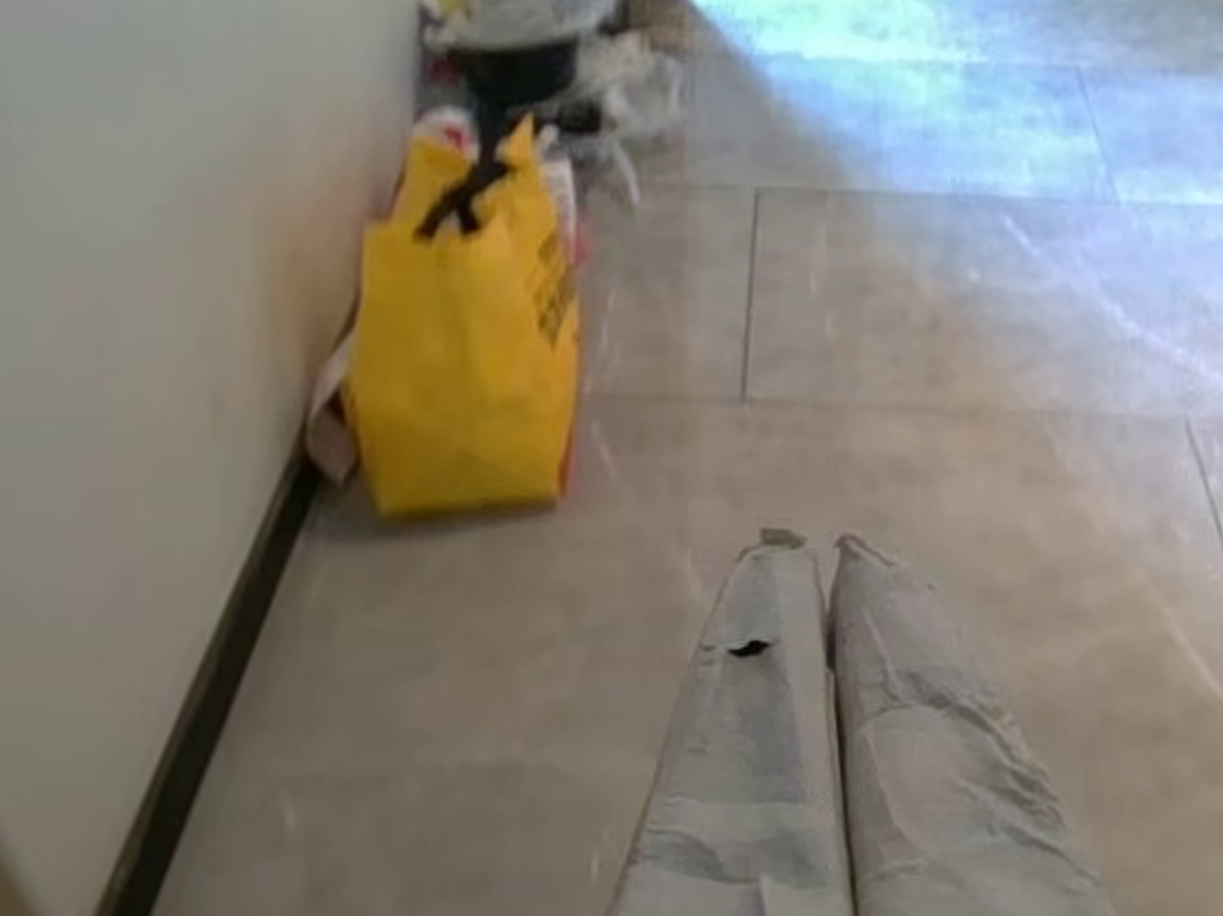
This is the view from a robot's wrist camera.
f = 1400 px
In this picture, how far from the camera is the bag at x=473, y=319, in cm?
105.2

